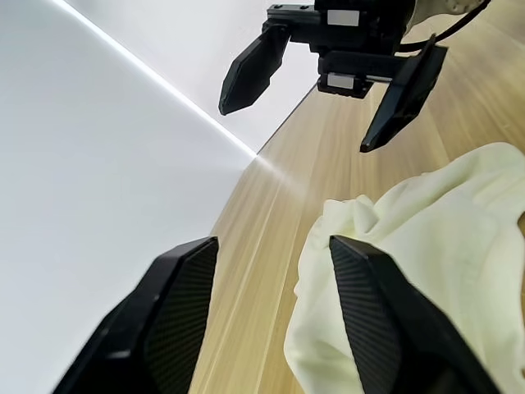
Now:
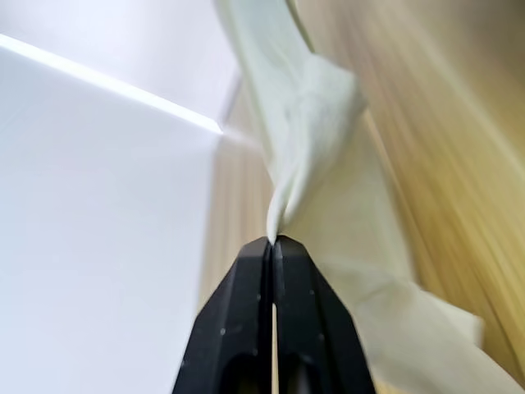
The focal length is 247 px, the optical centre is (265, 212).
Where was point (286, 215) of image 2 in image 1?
moved
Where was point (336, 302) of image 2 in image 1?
on the gripper
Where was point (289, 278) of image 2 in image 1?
on the gripper
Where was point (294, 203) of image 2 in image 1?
moved
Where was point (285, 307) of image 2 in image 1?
on the gripper
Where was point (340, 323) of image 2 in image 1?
on the gripper
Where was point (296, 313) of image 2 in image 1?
on the gripper
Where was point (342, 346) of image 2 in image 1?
on the gripper
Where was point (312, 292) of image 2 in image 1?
on the gripper
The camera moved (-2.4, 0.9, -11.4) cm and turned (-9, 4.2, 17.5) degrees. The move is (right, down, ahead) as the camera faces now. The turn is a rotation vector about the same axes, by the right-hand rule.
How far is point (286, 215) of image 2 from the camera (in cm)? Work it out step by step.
Same point in image 1: it moved, so can't triangulate
Depth ≈ 9.4 cm
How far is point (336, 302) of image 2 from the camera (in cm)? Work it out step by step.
Same point in image 1: it moves with the camera, so can't triangulate
Depth ≈ 6.5 cm
